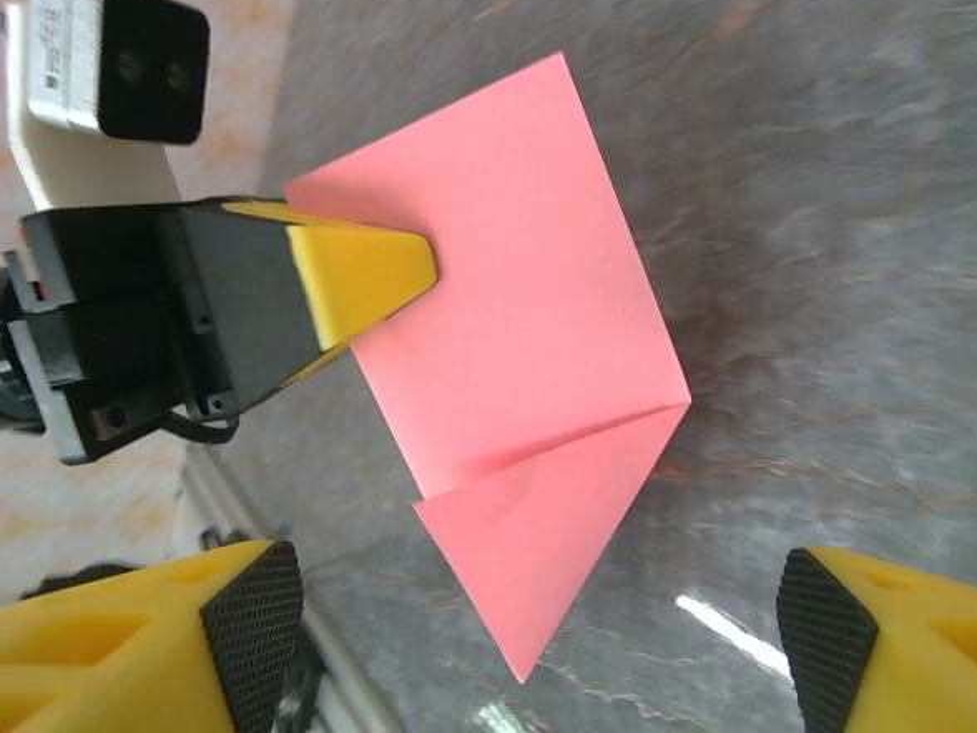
Operator: Quick one: fingertip distance to the paper at (x=529, y=388)?
A: 5 centimetres
B: 2 centimetres
C: 10 centimetres
Robot: C: 10 centimetres
